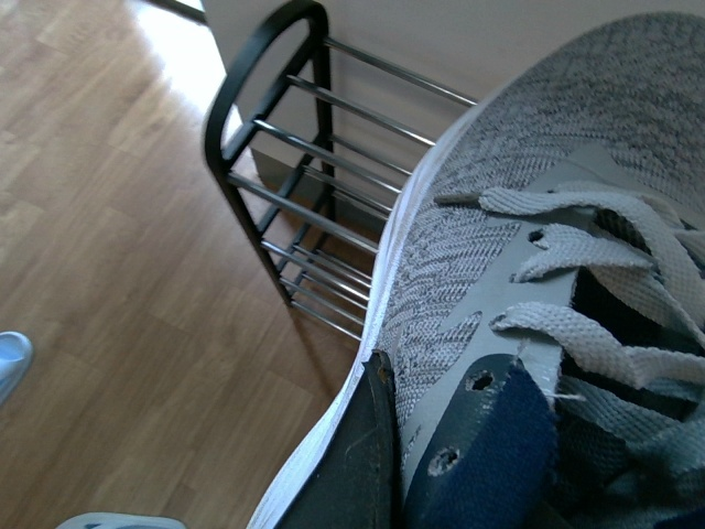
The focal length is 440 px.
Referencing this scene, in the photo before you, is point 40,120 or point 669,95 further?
point 40,120

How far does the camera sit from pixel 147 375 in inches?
31.79

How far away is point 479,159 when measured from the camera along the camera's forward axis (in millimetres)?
120

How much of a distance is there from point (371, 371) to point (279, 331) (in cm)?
77.7

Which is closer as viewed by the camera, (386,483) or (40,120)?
(386,483)

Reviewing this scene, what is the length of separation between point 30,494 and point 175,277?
1.425 feet

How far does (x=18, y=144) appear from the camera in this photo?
95.7cm

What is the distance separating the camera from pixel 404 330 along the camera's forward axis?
0.096 meters

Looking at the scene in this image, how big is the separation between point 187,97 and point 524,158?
107.8cm

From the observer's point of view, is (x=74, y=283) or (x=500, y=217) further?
(x=74, y=283)

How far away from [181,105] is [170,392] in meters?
0.650

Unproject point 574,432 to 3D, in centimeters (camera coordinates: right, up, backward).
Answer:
(4.6, -3.3, -8.9)

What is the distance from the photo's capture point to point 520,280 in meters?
0.086

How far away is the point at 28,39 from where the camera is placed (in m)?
1.055

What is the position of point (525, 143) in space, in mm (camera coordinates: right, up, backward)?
(47, 34, -117)

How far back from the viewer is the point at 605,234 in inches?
3.55

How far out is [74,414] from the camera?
780 millimetres
